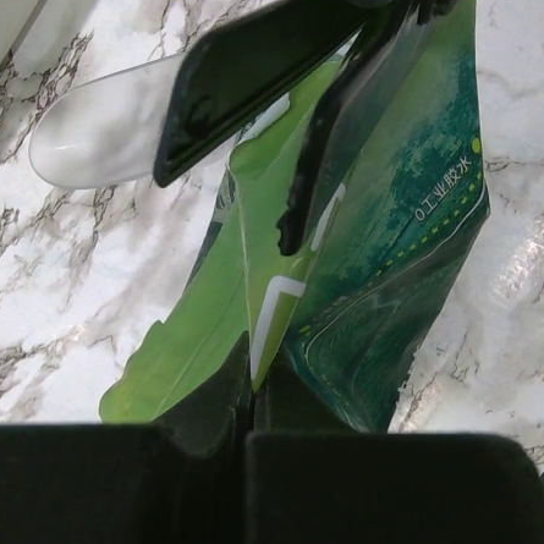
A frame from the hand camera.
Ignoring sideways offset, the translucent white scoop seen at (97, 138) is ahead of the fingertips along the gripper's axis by 7.1 in.
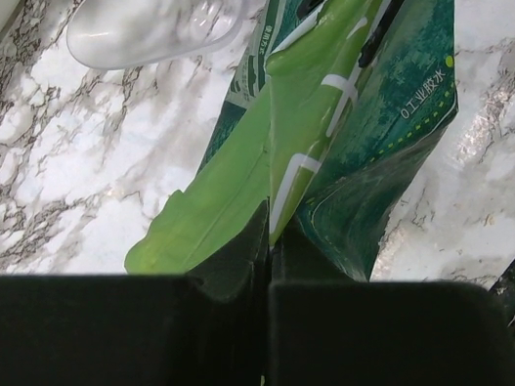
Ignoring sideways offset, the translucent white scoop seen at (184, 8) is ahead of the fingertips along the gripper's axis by 7.6 in.
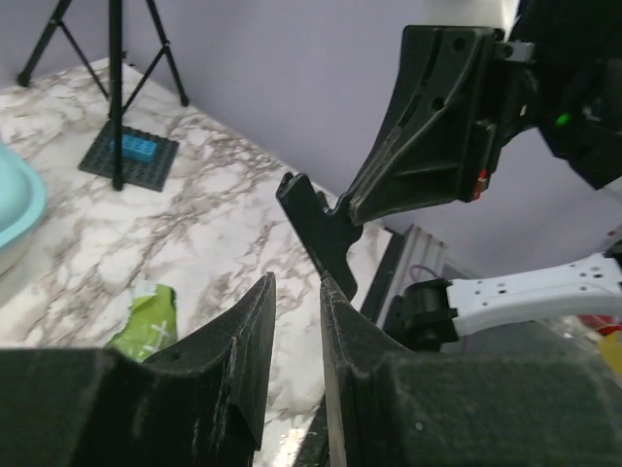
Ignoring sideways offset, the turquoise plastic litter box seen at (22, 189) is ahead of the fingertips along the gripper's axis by 9.1 in.
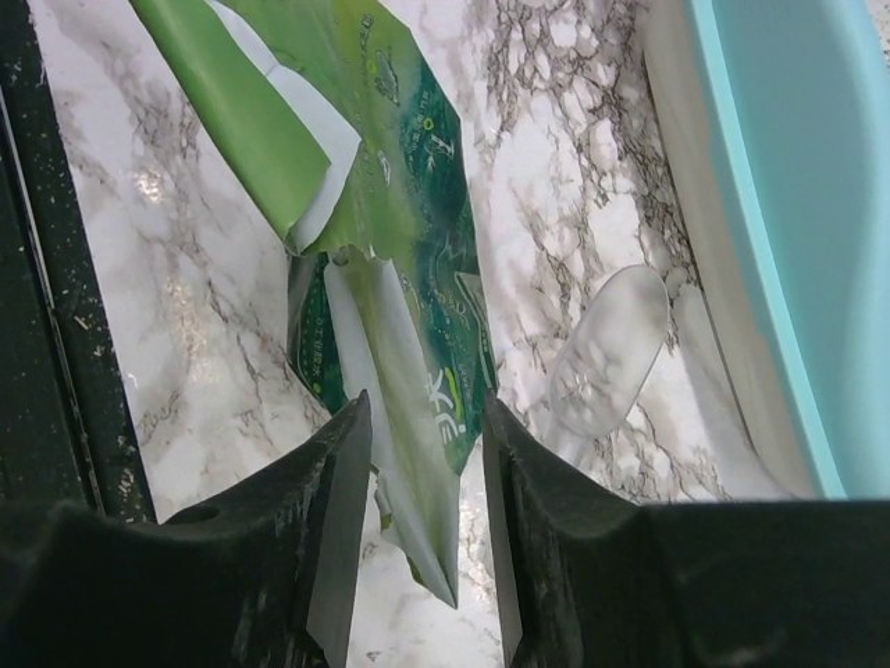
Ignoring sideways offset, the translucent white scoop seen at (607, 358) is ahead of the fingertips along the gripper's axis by 6.5 in.
